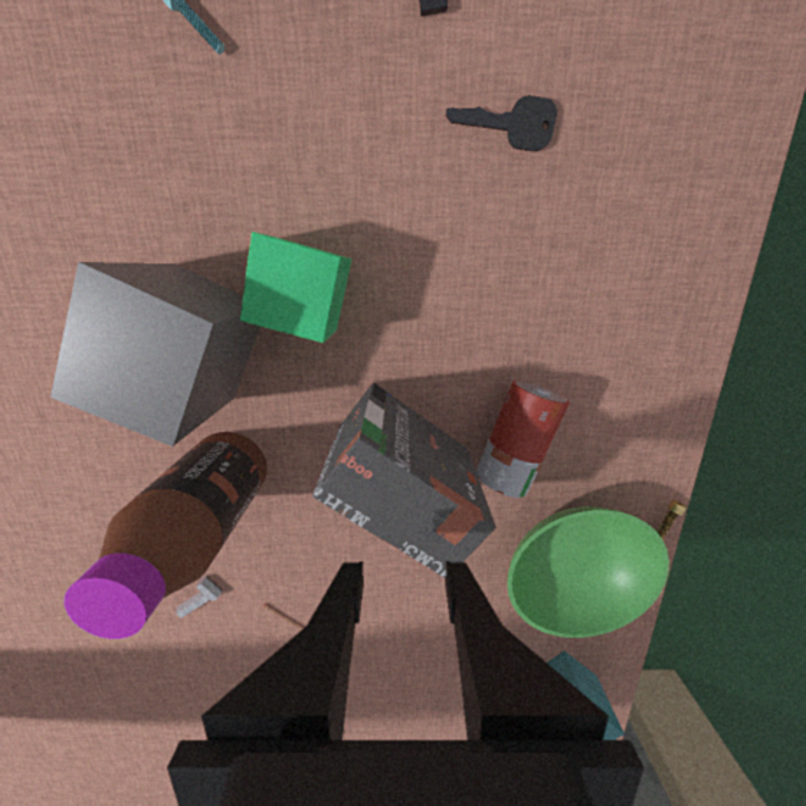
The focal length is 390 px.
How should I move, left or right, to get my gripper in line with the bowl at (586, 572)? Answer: right
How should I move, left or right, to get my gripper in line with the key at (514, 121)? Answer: right
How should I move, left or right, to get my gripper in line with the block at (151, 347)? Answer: left
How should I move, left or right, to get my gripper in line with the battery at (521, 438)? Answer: right
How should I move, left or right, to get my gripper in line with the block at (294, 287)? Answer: left
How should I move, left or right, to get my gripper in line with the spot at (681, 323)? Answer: right
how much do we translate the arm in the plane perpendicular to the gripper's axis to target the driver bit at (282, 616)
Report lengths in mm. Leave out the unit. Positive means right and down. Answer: -92, +139
